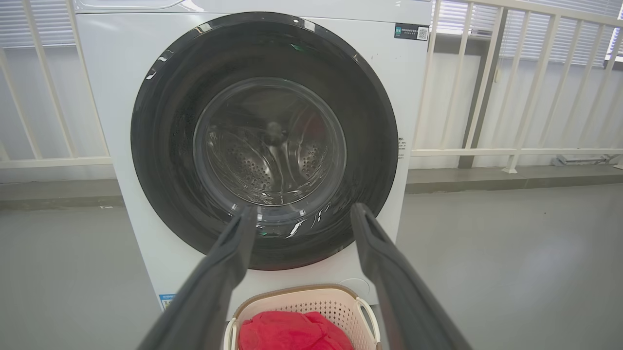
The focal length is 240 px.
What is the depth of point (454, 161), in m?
1.597
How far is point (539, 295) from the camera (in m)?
0.767
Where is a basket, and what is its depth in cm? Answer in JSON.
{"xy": [329, 299], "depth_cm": 59.9}
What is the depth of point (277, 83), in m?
0.434
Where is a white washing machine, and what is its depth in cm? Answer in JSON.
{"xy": [256, 93], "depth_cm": 44.6}
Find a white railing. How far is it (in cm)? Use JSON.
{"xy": [541, 142], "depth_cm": 151.1}
